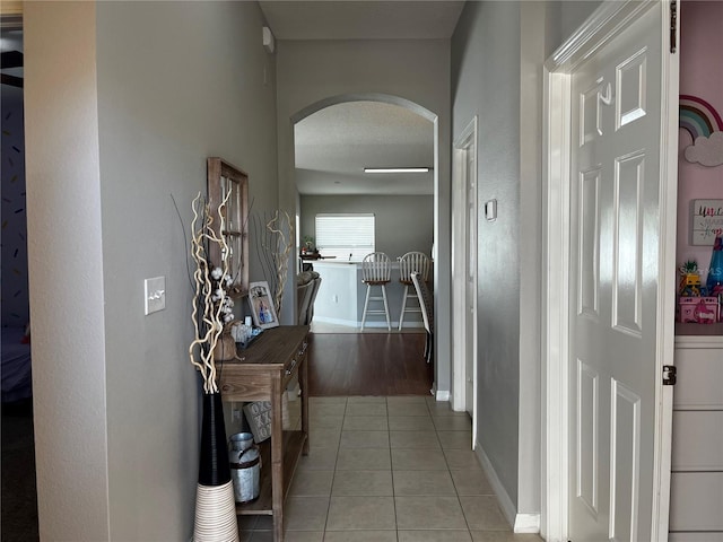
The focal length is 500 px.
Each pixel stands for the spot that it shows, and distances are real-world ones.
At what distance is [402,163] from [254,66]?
17.5ft

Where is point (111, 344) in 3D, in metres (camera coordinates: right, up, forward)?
(-0.72, -0.21, 1.43)

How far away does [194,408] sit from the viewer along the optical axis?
214 centimetres

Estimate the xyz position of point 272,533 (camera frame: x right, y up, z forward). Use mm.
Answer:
(-400, -1185, 2248)

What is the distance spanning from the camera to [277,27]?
12.3 feet

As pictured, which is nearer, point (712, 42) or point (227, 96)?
point (712, 42)

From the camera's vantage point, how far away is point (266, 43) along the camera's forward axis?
3.54 meters

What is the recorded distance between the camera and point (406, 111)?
5500 mm

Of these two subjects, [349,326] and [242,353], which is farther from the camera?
[349,326]

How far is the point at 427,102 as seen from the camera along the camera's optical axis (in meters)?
4.04

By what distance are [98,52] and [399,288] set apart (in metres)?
6.66

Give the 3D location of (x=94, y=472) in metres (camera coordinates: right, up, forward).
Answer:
(-0.76, -0.57, 1.41)

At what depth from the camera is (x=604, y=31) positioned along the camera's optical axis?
1.64 meters

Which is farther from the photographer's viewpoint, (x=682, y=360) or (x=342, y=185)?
(x=342, y=185)

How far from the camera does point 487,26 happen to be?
2.76 m

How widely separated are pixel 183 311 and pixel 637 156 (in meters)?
1.72

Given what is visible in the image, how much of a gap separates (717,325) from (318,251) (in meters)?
10.6

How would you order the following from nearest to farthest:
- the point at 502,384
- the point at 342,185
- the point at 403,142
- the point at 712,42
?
the point at 712,42, the point at 502,384, the point at 403,142, the point at 342,185

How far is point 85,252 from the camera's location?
1370 millimetres

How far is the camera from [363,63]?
404 cm

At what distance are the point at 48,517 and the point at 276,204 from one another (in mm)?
2831

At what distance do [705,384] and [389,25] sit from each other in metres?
3.18

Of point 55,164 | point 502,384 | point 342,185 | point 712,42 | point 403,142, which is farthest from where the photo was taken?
point 342,185
